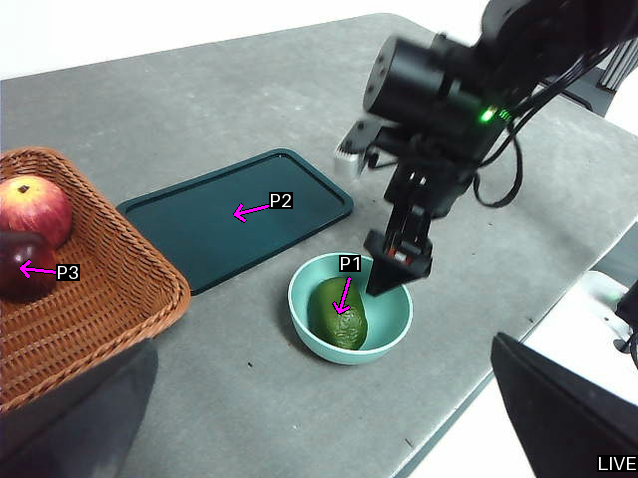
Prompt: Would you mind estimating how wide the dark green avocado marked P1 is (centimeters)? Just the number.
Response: 4.8

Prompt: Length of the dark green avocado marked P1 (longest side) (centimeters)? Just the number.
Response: 7.4

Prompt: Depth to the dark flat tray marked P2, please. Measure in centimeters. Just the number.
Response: 56.6

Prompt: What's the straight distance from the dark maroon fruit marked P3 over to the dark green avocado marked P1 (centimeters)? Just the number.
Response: 28.3

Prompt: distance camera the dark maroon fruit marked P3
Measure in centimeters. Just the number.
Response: 39.5

